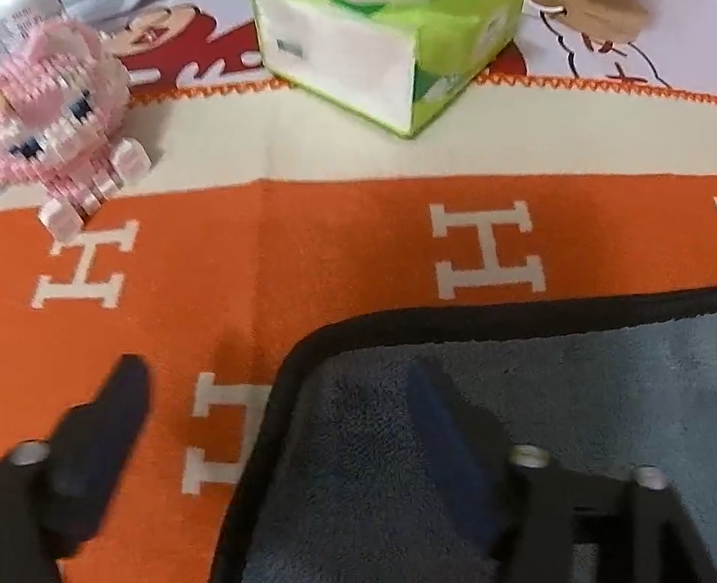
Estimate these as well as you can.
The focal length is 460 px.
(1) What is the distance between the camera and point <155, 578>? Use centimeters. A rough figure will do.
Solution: 12 centimeters
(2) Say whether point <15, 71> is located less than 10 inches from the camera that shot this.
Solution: yes
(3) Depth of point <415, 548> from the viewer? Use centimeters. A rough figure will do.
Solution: 12 centimeters
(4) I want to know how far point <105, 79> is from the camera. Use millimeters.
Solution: 166 millimeters
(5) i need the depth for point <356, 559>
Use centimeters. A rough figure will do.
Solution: 12 centimeters
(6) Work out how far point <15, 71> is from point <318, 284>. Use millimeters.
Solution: 151 millimeters
